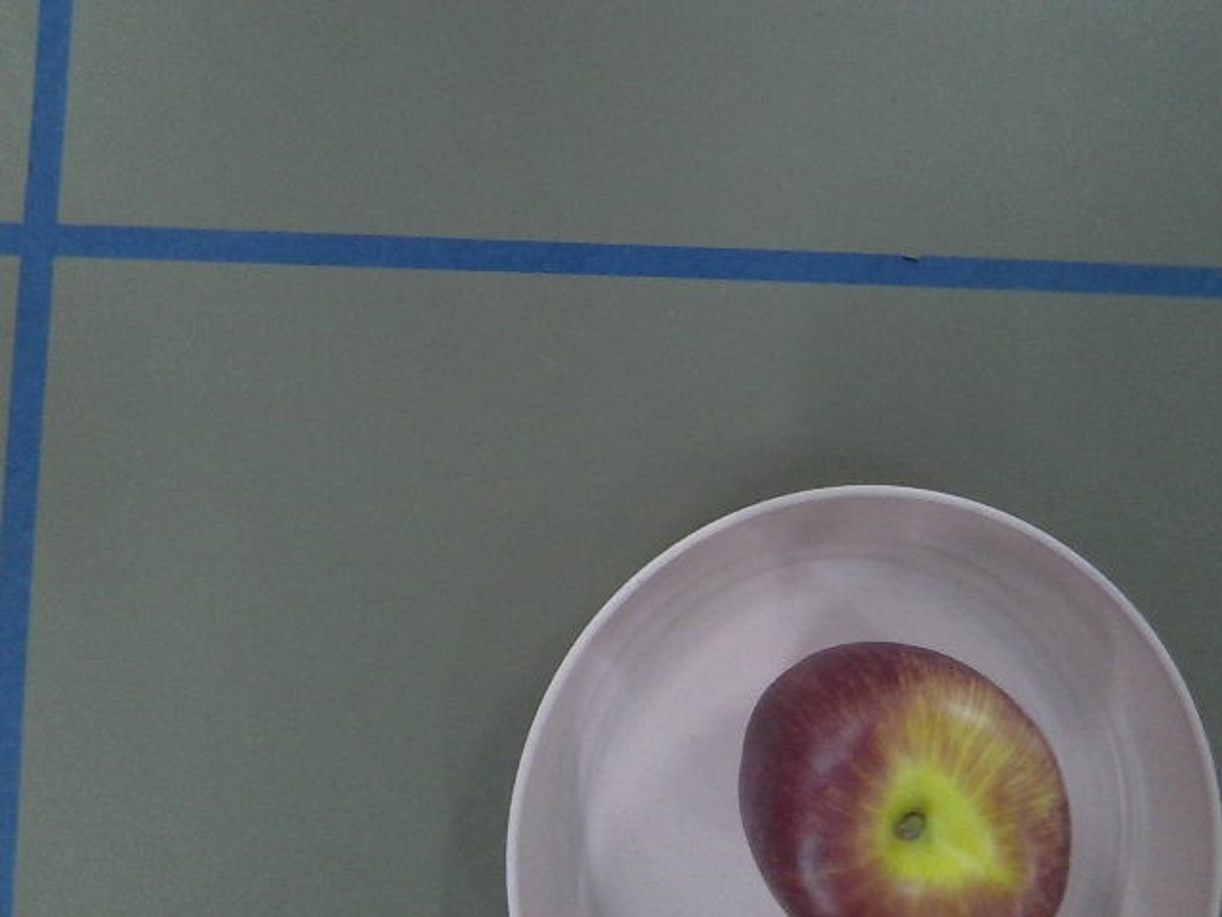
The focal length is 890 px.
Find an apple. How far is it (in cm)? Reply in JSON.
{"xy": [902, 791], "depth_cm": 20.4}
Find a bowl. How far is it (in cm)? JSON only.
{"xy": [625, 830], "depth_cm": 26.1}
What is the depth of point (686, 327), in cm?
27.6
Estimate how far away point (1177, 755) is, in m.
0.255
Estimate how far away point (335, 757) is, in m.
0.266
